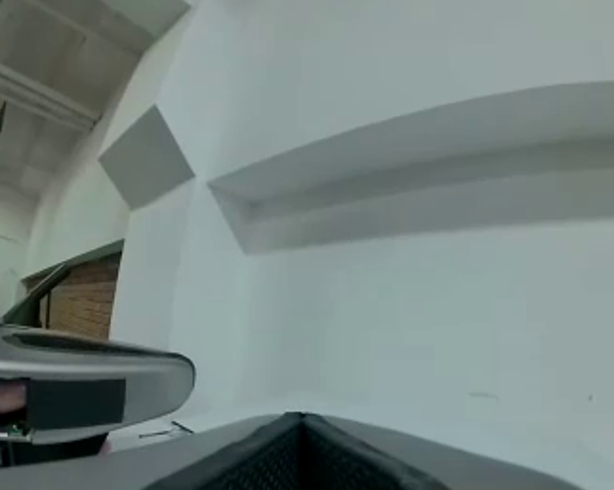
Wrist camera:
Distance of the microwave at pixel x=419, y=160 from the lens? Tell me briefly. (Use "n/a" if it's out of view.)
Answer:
n/a
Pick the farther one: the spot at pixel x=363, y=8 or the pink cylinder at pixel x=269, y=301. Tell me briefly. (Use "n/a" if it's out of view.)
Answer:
n/a
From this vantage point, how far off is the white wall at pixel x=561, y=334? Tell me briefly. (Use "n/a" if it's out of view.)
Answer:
The white wall at pixel x=561, y=334 sits about 35 centimetres away.
